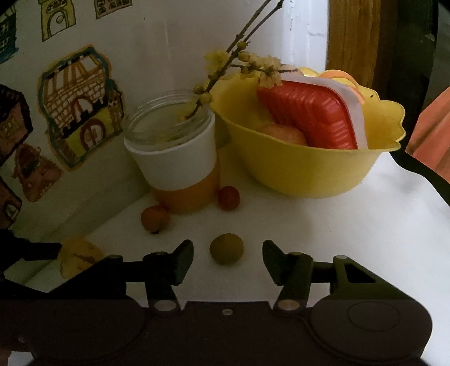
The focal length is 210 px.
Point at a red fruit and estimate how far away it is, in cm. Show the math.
Pixel: (228, 198)
Edge pixels: (228, 186), (228, 211)
Apparent size = 211 - 186 = 25 px
Physical size ≈ 2.6 cm
Depth = focal length · physical size / apparent size = 210 · 2.6 / 25 = 21.8 cm
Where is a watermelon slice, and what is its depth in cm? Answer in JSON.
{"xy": [309, 118], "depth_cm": 16.3}
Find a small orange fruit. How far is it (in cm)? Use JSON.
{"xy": [154, 218], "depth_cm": 20.2}
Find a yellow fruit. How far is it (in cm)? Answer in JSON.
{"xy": [80, 256], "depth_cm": 15.6}
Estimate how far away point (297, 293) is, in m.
0.06
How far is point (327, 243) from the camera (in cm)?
18.7
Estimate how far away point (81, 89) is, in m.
0.14
